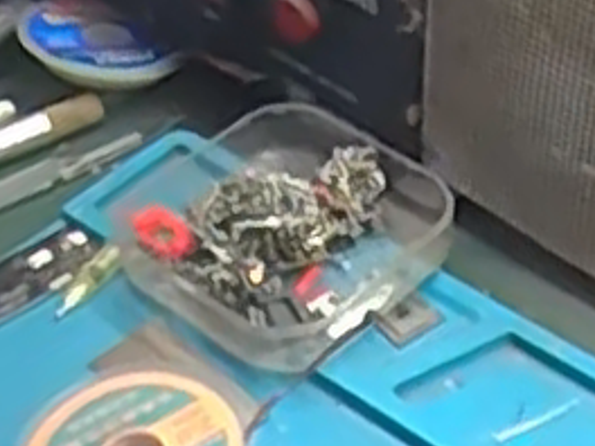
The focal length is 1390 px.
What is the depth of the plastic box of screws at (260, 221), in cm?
32.1
